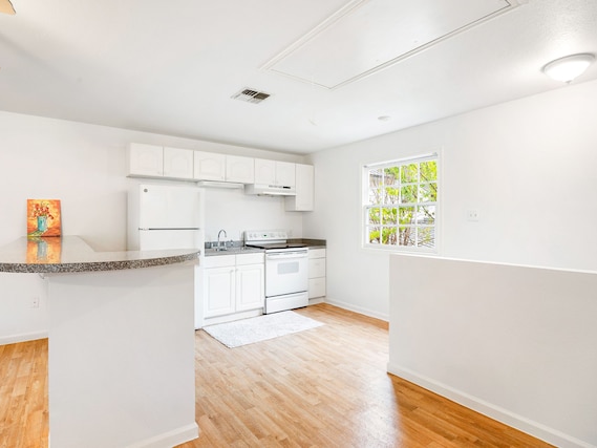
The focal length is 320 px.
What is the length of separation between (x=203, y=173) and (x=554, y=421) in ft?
13.1

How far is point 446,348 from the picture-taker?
242 centimetres

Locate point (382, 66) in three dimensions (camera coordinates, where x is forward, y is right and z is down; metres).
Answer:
(2.40, 0.61, -1.16)

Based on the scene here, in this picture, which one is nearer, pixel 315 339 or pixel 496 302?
pixel 496 302

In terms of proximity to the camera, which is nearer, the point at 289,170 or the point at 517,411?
the point at 517,411

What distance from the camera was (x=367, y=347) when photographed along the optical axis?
3.34m

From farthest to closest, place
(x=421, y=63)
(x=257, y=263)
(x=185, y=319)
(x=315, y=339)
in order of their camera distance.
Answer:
(x=257, y=263)
(x=315, y=339)
(x=421, y=63)
(x=185, y=319)

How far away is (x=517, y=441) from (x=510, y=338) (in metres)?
0.57

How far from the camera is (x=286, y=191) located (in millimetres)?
5071

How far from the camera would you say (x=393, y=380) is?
105 inches

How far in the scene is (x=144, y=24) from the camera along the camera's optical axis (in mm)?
1851

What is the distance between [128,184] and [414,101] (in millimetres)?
3414

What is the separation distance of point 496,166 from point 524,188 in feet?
1.07

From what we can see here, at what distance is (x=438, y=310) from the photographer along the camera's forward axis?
2484 millimetres

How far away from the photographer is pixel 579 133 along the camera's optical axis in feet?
9.19

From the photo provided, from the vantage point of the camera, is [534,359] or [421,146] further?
[421,146]

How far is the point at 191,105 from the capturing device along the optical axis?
10.3 ft

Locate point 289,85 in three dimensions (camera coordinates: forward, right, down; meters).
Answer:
(2.72, -0.08, -1.17)

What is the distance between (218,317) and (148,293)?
2.46m

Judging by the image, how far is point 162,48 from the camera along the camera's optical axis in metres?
2.11

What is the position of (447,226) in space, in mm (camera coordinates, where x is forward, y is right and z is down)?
(3683, 1660, 24)

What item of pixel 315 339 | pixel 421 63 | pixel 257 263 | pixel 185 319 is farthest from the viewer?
pixel 257 263

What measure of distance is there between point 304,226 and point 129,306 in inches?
161
